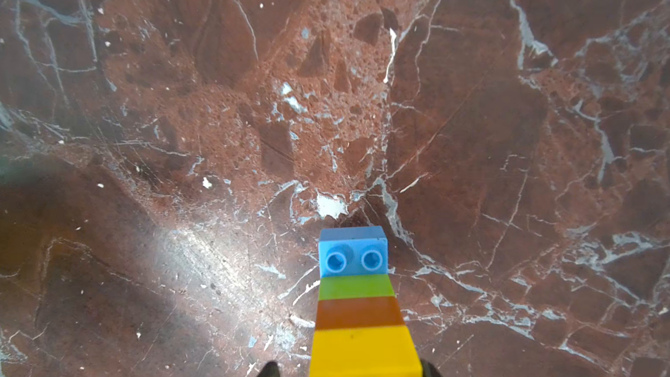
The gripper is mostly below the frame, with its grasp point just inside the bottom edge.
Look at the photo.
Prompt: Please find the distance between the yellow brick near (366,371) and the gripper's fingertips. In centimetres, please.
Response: around 1.6 centimetres

